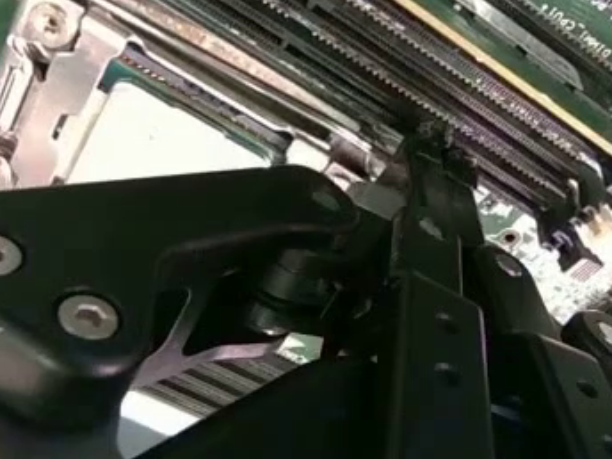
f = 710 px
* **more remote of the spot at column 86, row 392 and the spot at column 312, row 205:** the spot at column 312, row 205
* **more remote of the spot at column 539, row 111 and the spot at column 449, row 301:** the spot at column 539, row 111
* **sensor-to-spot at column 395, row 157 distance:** 14.7 centimeters
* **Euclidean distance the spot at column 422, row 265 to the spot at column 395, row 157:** 4.5 centimeters
